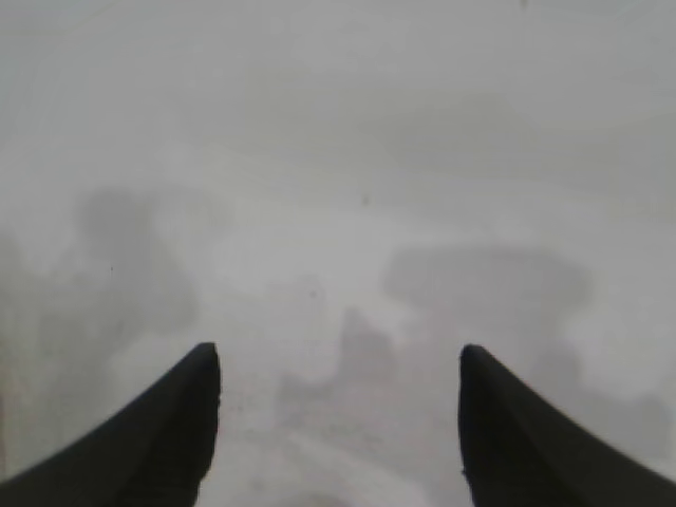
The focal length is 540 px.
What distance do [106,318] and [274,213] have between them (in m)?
0.101

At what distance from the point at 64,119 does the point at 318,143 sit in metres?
0.151

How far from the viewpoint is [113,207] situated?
28.5cm

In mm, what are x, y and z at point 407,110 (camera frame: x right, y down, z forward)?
(31, -61, 253)

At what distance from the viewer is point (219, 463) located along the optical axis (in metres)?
0.245

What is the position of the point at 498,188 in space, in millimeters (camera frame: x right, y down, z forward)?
(68, -23, 235)

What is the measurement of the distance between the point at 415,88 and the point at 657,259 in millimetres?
125

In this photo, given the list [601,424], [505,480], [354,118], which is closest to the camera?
[505,480]

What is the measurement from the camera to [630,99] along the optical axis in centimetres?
22.7

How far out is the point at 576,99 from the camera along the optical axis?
23.3 cm

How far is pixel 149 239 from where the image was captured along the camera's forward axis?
0.907ft

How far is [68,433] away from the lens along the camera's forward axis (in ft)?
0.875

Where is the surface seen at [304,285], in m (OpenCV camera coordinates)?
(-0.017, 0.020, 0.250)

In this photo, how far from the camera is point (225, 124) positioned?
0.277 m

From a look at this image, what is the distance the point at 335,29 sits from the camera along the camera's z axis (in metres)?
0.270

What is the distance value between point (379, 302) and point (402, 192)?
0.051 m

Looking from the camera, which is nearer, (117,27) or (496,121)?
(496,121)

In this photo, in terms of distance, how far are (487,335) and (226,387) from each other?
12.0cm

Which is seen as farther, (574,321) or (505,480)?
(574,321)

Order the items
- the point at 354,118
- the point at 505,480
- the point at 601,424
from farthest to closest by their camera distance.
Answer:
the point at 354,118 > the point at 601,424 > the point at 505,480

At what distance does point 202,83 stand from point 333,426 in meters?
0.184

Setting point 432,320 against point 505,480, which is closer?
point 505,480

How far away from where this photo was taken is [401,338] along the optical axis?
234 millimetres
